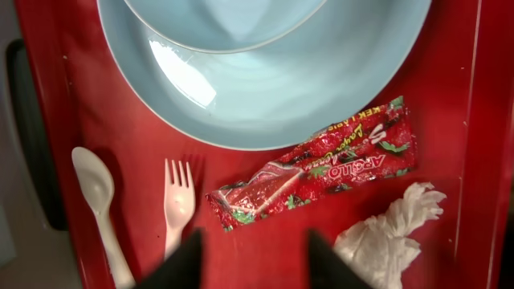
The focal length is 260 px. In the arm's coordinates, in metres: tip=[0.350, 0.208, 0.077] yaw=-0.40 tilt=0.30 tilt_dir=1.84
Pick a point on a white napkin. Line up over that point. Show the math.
White napkin: at (373, 248)
Where the gripper would land: (277, 174)
Offset right in the image ≈ 0.059 m
Offset up in the image ≈ -0.038 m
Image right, in the arm's axes = (cos(yaw), sin(yaw)) = (cos(-0.40), sin(-0.40)) = (0.921, -0.389)
Image up, in the arm's axes = (-sin(yaw), cos(yaw)) = (0.389, 0.921)
Move = offset right · image right + offset up · image up = 0.059 · (0.921, -0.389) + (-0.038) · (0.389, 0.921) = (0.040, -0.058) m
Target = tip + move = (0.350, 0.208) + (0.040, -0.058) = (0.390, 0.150) m
Distance to move = √(0.040² + (-0.058)²) = 0.070 m
Already lined up (within 0.02 m)? 0.070 ≥ 0.02, so no
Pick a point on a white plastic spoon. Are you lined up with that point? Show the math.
White plastic spoon: at (93, 173)
Where the gripper would land: (277, 174)
Offset right in the image ≈ -0.143 m
Offset up in the image ≈ -0.009 m
Image right, in the arm's axes = (cos(yaw), sin(yaw)) = (cos(-0.40), sin(-0.40)) = (0.921, -0.389)
Image up, in the arm's axes = (-sin(yaw), cos(yaw)) = (0.389, 0.921)
Move = offset right · image right + offset up · image up = -0.143 · (0.921, -0.389) + (-0.009) · (0.389, 0.921) = (-0.135, 0.047) m
Target = tip + move = (0.350, 0.208) + (-0.135, 0.047) = (0.215, 0.255) m
Distance to move = √((-0.135)² + 0.047²) = 0.143 m
Lined up (within 0.02 m)? 0.143 ≥ 0.02, so no
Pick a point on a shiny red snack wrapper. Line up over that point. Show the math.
Shiny red snack wrapper: at (359, 152)
Where the gripper would land: (277, 174)
Offset right in the image ≈ 0.049 m
Offset up in the image ≈ 0.018 m
Image right, in the arm's axes = (cos(yaw), sin(yaw)) = (cos(-0.40), sin(-0.40)) = (0.921, -0.389)
Image up, in the arm's axes = (-sin(yaw), cos(yaw)) = (0.389, 0.921)
Move = offset right · image right + offset up · image up = 0.049 · (0.921, -0.389) + 0.018 · (0.389, 0.921) = (0.052, -0.002) m
Target = tip + move = (0.350, 0.208) + (0.052, -0.002) = (0.402, 0.206) m
Distance to move = √(0.052² + (-0.002)²) = 0.052 m
Already lined up (within 0.02 m)? 0.052 ≥ 0.02, so no
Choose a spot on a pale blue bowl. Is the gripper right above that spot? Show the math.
Pale blue bowl: at (249, 100)
Where the gripper would land: (277, 174)
Offset right in the image ≈ -0.020 m
Offset up in the image ≈ 0.047 m
Image right, in the arm's axes = (cos(yaw), sin(yaw)) = (cos(-0.40), sin(-0.40)) = (0.921, -0.389)
Image up, in the arm's axes = (-sin(yaw), cos(yaw)) = (0.389, 0.921)
Move = offset right · image right + offset up · image up = -0.020 · (0.921, -0.389) + 0.047 · (0.389, 0.921) = (0.000, 0.051) m
Target = tip + move = (0.350, 0.208) + (0.000, 0.051) = (0.350, 0.259) m
Distance to move = √(0.000² + 0.051²) = 0.051 m
Lined up (within 0.02 m)? 0.051 ≥ 0.02, so no
